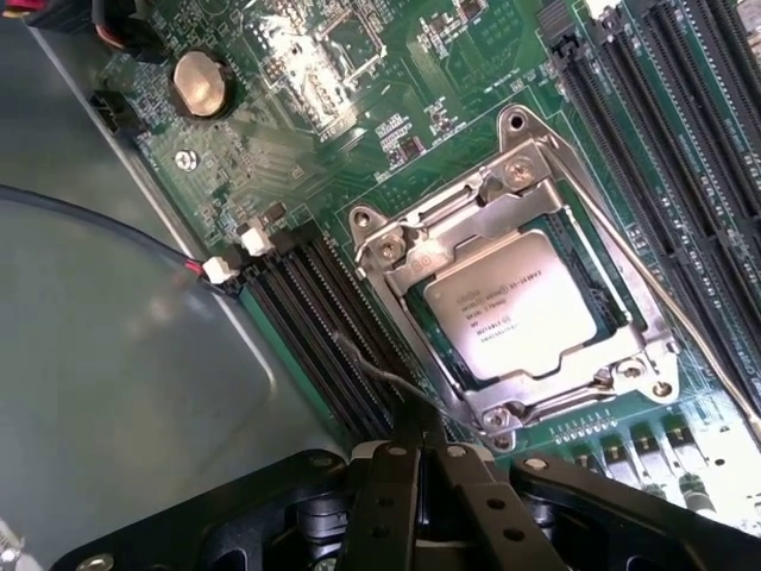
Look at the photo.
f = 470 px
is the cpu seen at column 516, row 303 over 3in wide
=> no
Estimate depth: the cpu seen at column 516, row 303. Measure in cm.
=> Approximately 14.5cm.
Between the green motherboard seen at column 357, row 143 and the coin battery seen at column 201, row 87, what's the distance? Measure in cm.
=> Just about 5.6cm.
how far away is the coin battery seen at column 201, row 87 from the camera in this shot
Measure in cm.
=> Maybe 15.5cm.
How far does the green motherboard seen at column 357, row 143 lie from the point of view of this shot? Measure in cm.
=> 15.1cm, roughly.
